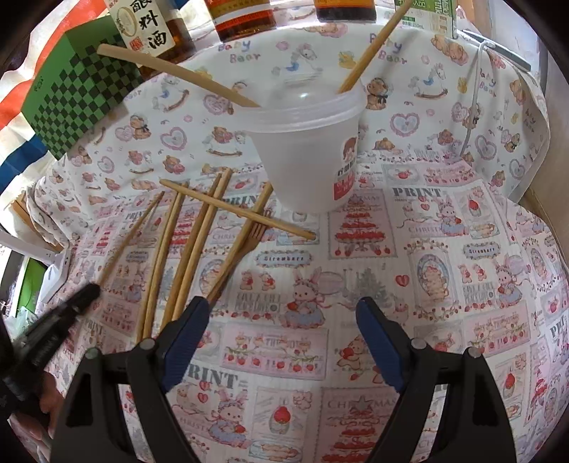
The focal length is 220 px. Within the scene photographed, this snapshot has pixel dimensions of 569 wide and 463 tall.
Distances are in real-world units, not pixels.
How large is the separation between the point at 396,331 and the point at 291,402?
0.083 meters

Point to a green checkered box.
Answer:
(78, 92)

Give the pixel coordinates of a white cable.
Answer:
(474, 104)

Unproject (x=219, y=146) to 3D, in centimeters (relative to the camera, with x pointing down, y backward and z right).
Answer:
(-10.8, -22.8, -7.3)

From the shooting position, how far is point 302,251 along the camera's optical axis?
0.170 metres

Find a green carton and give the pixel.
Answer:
(426, 10)

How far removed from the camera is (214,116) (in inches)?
7.60

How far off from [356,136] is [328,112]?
3.9 cm

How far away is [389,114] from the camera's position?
0.586ft

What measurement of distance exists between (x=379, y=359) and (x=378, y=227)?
11.5 cm

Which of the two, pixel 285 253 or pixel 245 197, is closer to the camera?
pixel 285 253

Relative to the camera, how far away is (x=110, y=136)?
191mm

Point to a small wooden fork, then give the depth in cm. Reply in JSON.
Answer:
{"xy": [249, 245], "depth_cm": 18.4}

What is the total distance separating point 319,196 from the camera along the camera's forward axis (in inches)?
6.65

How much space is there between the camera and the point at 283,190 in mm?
179

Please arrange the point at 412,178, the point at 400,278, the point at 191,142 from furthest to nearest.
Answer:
the point at 191,142 → the point at 412,178 → the point at 400,278

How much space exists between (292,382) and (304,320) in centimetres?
4.4

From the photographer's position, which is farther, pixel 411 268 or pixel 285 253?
pixel 285 253

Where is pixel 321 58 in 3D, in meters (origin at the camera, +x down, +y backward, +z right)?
(-0.158, -0.139, 0.034)

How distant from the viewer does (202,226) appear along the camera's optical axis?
8.08 inches

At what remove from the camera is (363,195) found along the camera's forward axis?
0.187 m

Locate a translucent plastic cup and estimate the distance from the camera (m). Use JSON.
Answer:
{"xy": [305, 149], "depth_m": 0.126}
